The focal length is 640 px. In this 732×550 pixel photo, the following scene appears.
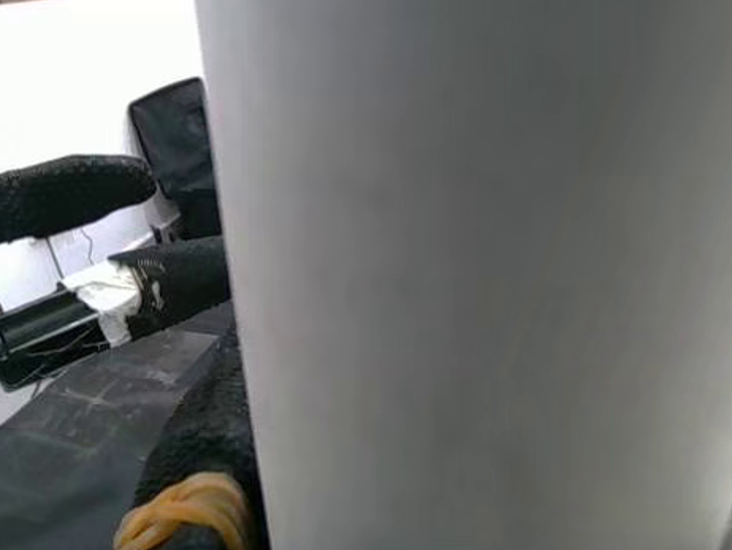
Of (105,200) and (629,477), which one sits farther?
(105,200)

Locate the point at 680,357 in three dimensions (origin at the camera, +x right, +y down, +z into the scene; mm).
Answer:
(25, 7, 51)

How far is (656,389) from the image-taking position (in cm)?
5.2

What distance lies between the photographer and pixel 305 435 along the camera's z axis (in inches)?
2.41

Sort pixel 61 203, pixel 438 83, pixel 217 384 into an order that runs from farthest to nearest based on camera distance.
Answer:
1. pixel 61 203
2. pixel 217 384
3. pixel 438 83

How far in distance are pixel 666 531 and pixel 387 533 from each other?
26mm

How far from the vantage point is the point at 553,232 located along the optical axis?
0.047m

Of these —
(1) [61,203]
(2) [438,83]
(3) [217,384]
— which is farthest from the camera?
(1) [61,203]

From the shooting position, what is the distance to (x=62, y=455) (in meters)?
0.286

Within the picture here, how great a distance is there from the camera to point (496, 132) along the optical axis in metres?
0.045

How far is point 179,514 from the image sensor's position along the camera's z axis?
67 millimetres

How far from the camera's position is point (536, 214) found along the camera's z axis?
47 mm

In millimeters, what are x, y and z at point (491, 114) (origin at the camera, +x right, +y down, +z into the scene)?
(9, -11, 45)

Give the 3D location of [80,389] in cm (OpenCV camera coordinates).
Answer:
(-14.5, 5.7, 32.9)

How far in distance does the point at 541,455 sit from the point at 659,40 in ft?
0.111

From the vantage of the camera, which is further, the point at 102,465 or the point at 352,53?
the point at 102,465

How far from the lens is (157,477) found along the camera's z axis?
0.070 m

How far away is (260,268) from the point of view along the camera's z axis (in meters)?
0.057

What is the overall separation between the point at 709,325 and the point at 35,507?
27.7 cm

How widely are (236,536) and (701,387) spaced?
47 mm

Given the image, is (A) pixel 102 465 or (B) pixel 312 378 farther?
(A) pixel 102 465

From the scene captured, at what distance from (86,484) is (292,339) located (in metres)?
0.252

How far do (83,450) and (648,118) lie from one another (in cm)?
29.7
